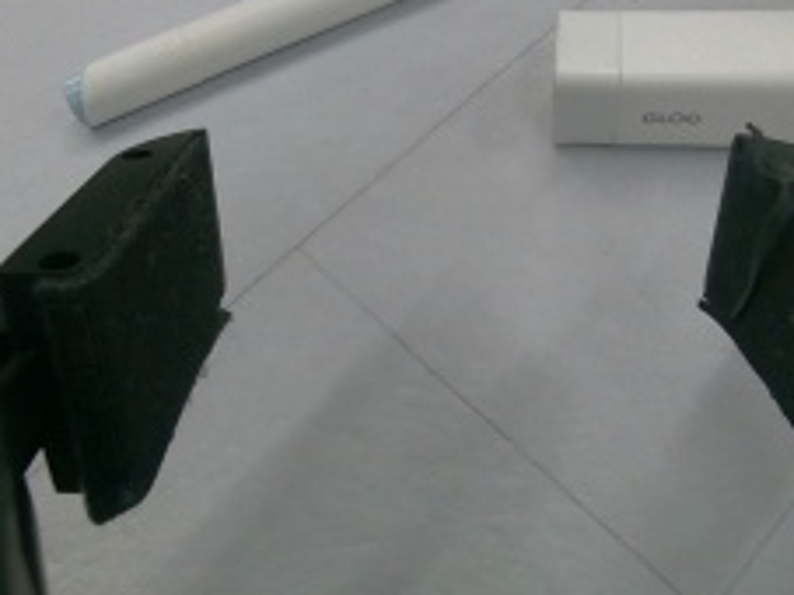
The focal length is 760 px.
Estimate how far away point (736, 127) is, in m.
0.139
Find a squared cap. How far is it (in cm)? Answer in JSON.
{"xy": [589, 78], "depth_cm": 13.7}
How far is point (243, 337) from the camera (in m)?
0.139
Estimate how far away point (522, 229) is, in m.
0.144
